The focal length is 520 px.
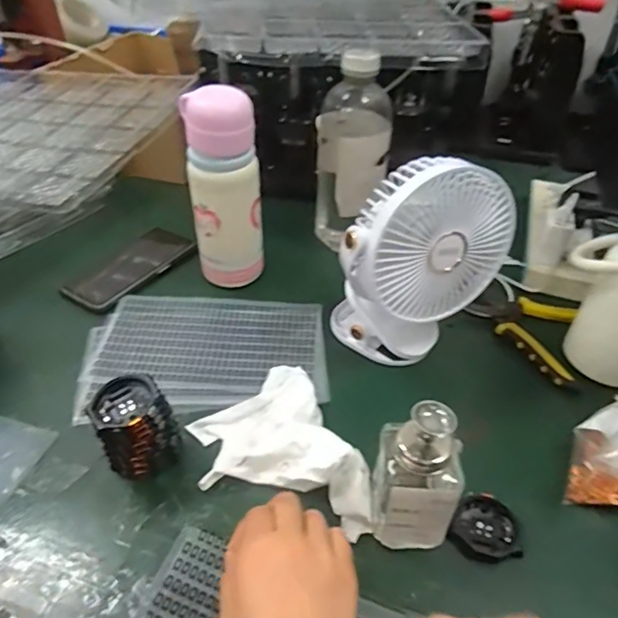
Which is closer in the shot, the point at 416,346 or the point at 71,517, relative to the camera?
the point at 71,517

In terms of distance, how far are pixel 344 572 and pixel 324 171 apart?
483 millimetres

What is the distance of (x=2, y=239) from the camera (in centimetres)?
66.1

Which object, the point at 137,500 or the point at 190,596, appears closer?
the point at 190,596

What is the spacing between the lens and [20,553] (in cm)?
38.0

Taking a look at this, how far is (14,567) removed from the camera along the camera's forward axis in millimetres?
372

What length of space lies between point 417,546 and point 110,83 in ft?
2.275

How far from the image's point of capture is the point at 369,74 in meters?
0.574

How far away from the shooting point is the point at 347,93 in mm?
576

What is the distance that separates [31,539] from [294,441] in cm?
20.7

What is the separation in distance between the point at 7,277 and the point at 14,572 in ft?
1.381

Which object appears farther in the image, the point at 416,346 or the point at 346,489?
the point at 416,346

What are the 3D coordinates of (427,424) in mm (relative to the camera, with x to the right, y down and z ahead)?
(76, 75, 338)

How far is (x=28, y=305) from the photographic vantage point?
23.17 inches

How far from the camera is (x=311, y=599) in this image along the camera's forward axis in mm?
289

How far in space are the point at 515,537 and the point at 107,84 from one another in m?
0.731

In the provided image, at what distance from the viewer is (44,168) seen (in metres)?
0.583

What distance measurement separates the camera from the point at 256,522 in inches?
13.05

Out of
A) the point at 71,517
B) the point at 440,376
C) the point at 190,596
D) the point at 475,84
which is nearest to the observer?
the point at 190,596

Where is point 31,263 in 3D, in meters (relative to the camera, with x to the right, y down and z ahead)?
(-0.369, -0.061, 0.696)

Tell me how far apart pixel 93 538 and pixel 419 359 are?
0.336 metres

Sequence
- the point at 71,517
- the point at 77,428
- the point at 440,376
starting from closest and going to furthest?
the point at 71,517 < the point at 77,428 < the point at 440,376

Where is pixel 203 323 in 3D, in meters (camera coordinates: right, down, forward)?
(-0.114, 0.015, 0.567)
